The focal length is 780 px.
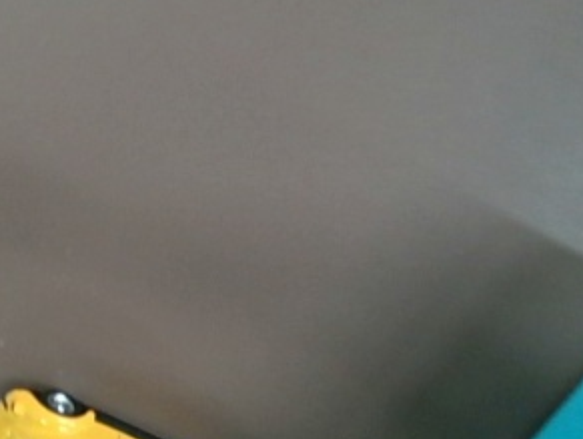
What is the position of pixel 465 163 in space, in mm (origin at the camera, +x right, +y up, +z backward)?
(61, 21, -293)

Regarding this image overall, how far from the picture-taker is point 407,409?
12.39 inches

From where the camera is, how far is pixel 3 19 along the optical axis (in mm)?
256

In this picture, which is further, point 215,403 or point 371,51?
point 215,403

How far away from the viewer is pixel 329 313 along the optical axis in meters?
0.30

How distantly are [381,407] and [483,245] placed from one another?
0.07m

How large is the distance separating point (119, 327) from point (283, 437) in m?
0.08

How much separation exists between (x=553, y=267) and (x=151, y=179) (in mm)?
153

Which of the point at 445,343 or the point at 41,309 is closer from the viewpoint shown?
the point at 41,309

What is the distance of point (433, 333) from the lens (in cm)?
30.8

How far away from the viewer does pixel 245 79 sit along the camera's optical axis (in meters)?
0.27

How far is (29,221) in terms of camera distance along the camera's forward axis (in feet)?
0.90

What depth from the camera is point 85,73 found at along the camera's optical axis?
0.27m

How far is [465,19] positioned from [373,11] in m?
0.03

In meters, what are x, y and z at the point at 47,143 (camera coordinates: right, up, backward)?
(-0.088, 0.027, -0.269)

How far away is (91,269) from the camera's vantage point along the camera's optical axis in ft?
0.93

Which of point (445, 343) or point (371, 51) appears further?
point (445, 343)

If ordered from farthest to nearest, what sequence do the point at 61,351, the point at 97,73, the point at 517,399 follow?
the point at 517,399 → the point at 61,351 → the point at 97,73

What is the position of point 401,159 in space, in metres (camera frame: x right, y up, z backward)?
(0.039, 0.022, -0.289)

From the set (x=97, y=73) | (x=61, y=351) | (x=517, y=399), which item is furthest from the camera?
(x=517, y=399)

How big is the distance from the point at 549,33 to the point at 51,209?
7.40 inches

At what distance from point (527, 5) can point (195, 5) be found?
11.6 cm

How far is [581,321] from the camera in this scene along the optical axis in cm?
31.4
